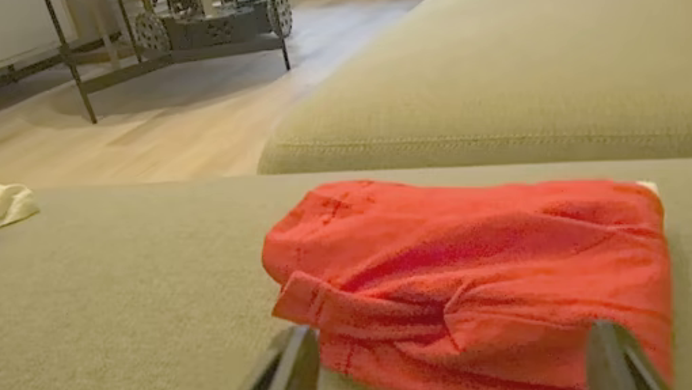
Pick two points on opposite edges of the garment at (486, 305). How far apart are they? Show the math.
True size ≈ 15.4 cm
Opposite edges: (276, 305), (670, 305)
Apparent size = 670 − 276 = 394 px
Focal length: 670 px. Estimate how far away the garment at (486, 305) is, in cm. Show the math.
Distance = focal length × true size / apparent size = 670 × 15.4 / 394 = 26.2 cm
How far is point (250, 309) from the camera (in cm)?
34.4
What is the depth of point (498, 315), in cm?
24.5
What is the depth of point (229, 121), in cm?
204.4
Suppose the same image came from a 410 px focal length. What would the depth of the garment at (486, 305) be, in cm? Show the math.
Distance = focal length × true size / apparent size = 410 × 15.4 / 394 = 16.0 cm
